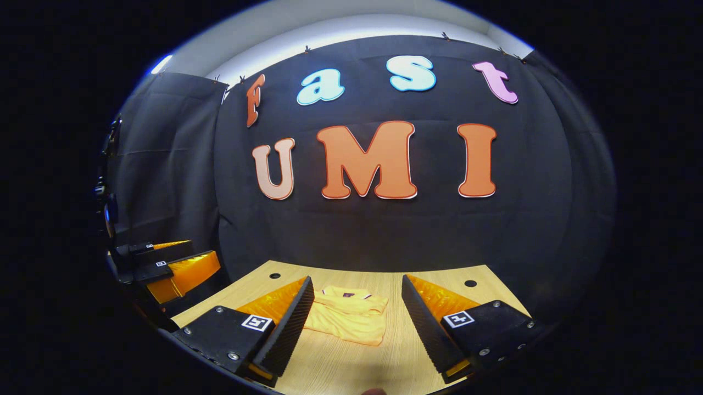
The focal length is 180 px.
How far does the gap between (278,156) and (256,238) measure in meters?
0.481

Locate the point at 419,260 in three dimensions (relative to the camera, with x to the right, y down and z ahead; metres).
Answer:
(0.273, 0.272, 0.645)

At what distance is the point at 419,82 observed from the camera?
0.485 metres

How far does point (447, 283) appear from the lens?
1.702 feet

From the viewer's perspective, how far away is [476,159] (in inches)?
19.47

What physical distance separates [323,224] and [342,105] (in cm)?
54.6

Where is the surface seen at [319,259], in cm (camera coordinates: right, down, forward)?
(-15.2, 30.0, 75.8)

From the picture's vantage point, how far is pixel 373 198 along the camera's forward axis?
0.629 metres

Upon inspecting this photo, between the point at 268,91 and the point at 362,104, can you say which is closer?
the point at 362,104

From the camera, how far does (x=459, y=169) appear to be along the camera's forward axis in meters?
0.523

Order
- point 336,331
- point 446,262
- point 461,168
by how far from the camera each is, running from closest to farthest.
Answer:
point 336,331, point 461,168, point 446,262

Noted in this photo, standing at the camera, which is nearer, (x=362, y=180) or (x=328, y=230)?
(x=362, y=180)

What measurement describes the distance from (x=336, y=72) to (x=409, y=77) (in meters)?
0.307

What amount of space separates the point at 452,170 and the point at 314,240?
63.5 centimetres

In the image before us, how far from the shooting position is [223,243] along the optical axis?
728 millimetres

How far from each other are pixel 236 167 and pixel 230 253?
517 mm

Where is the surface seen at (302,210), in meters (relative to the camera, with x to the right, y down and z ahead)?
(-0.211, 0.039, 0.717)

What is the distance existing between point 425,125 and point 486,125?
257 millimetres

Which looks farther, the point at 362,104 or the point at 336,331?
the point at 362,104

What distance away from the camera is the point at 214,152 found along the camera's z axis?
26.51 inches

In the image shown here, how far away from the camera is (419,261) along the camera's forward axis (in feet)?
2.121

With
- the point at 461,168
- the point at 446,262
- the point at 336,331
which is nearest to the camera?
the point at 336,331

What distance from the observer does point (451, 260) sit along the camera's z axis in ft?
2.004
